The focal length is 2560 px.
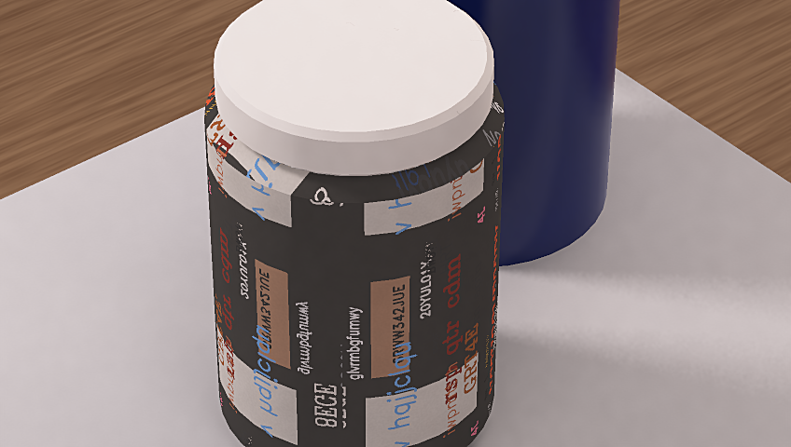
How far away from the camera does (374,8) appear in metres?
0.730

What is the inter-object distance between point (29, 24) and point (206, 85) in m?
0.175

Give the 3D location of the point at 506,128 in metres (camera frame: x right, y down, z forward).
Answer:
(0.035, -0.030, 0.812)

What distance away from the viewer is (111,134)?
200.7cm

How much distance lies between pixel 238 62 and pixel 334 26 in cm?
3.2

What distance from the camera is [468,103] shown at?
69.6cm

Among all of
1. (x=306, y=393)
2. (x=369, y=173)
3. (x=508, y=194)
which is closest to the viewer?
(x=369, y=173)

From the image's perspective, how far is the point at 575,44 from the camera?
0.804 meters

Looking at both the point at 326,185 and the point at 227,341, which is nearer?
the point at 326,185

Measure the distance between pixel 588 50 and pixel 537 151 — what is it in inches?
1.45

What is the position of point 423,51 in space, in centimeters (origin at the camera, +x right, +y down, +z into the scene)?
(0.8, -4.8, 71.3)

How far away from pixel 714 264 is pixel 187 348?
178 mm

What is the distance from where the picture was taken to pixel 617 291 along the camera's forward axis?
83.8 centimetres

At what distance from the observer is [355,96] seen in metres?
0.696

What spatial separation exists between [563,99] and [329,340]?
0.136m

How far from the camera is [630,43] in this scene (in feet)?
6.915

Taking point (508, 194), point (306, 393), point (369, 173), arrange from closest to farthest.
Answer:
1. point (369, 173)
2. point (306, 393)
3. point (508, 194)

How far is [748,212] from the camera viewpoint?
870 millimetres

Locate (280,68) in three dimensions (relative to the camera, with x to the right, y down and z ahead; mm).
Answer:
(-32, -43, 707)

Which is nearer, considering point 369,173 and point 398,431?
point 369,173

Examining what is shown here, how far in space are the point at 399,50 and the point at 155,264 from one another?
0.169 metres

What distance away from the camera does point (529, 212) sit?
2.744 ft

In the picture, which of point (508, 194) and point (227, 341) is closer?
point (227, 341)
